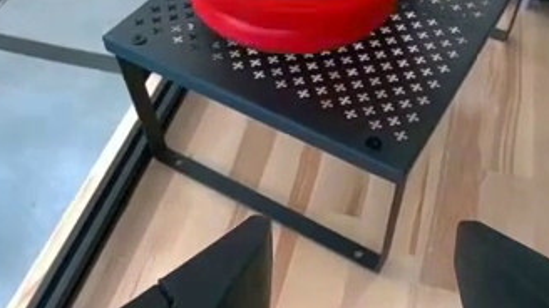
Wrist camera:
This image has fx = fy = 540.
Query: What's the z-distance of point (446, 101) from the camera (mm)? Just the number.
Result: 321
Query: Which of point (446, 39) and point (5, 256) is at the front, depth-wise?
Result: point (446, 39)
Query: Quick one: point (439, 46) nearer the lens than point (243, 213)? True or false?
Result: true
Query: Is it more than 200 millimetres from the camera to point (173, 164)? True or false?
Result: true
Query: depth of point (186, 178)
(in mm) Just the number.
Result: 467
